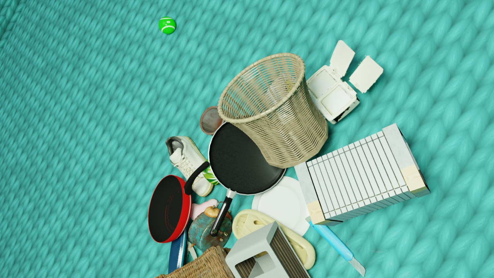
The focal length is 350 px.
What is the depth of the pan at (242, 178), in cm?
99.4
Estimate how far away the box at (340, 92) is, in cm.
91.2
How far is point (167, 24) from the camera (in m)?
1.35
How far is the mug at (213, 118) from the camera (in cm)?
110.7
